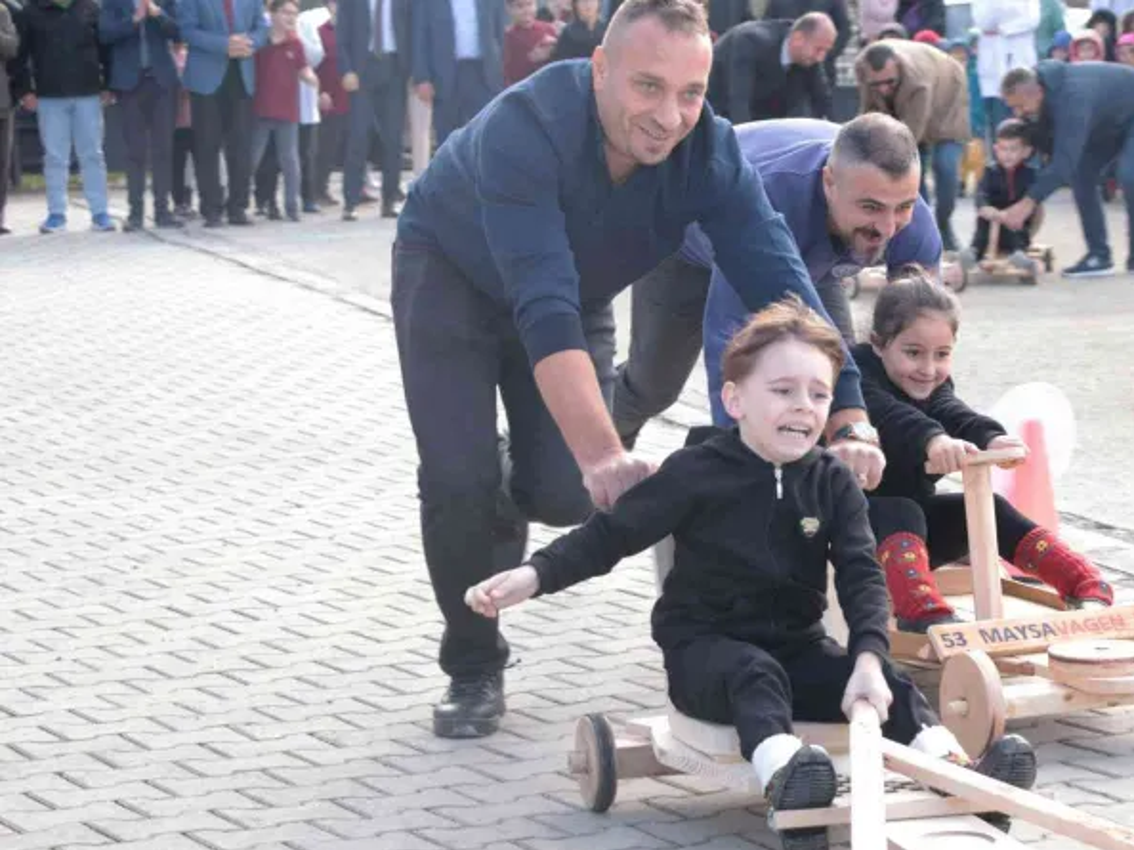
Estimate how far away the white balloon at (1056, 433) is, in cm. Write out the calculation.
Opposite edges: (999, 396), (1070, 464)
True size ≈ 27.7 cm
Size in the image = √((1070 - 999)² + (464 - 396)²) = 98 px
Focal length ≈ 2410 px
Distance = focal length × true size / size in the image = 2410 × 27.7 / 98 = 681.2 cm
